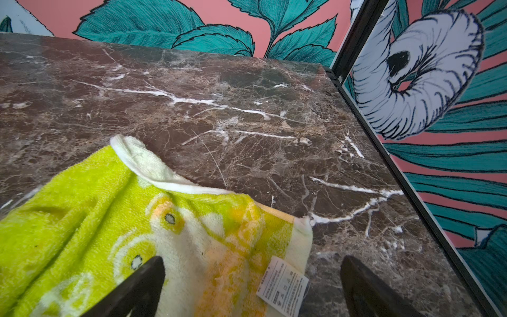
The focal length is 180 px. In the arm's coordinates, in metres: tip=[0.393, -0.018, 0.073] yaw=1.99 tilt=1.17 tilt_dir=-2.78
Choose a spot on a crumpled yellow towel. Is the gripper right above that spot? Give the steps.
Crumpled yellow towel: pixel (110, 225)
Where the gripper would land: (242, 281)
Error right in the picture ≈ -0.112 m
Error up in the picture ≈ 0.034 m
Picture right, in the arm's axes = (cos(yaw), sin(yaw)) = (cos(1.99), sin(1.99)) = (-0.407, 0.913)
Picture up, in the arm's axes = (-sin(yaw), cos(yaw)) = (-0.913, -0.407)
Move = error right * picture right + error up * picture up = -0.112 * (-0.407, 0.913) + 0.034 * (-0.913, -0.407) = (0.015, -0.116) m
New position = tip + move = (0.393, -0.018) + (0.015, -0.116) = (0.408, -0.134) m
Length of the move = sqrt(0.015^2 + (-0.116)^2) = 0.117 m
Lined up (within 0.02 m)? 0.117 >= 0.02, so no
